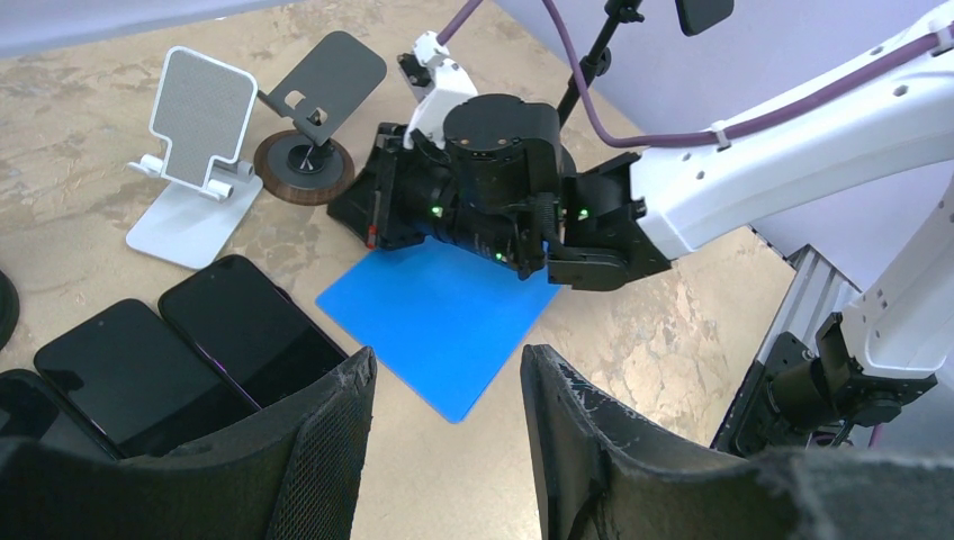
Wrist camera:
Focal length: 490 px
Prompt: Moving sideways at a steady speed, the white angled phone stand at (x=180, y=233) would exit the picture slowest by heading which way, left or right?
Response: Right.

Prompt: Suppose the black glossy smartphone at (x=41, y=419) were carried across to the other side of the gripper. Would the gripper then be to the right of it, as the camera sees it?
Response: No.

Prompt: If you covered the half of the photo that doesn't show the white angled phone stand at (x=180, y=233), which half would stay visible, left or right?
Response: Left.

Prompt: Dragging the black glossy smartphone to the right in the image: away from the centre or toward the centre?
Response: Toward the centre.

